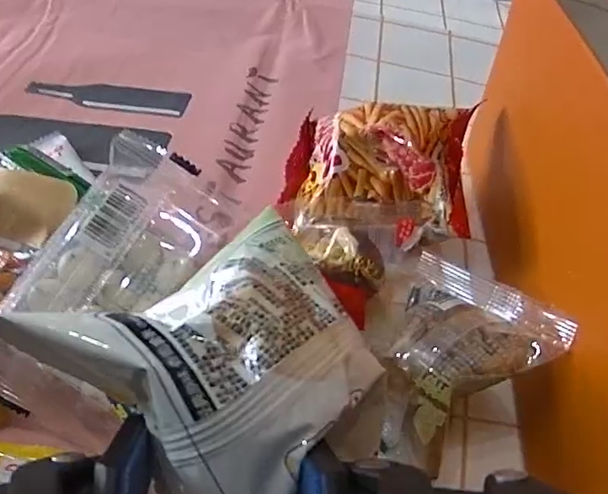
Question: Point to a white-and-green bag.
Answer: (248,358)

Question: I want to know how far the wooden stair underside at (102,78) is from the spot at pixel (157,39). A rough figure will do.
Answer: Not in the image

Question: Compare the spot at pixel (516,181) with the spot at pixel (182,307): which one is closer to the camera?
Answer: The spot at pixel (182,307)

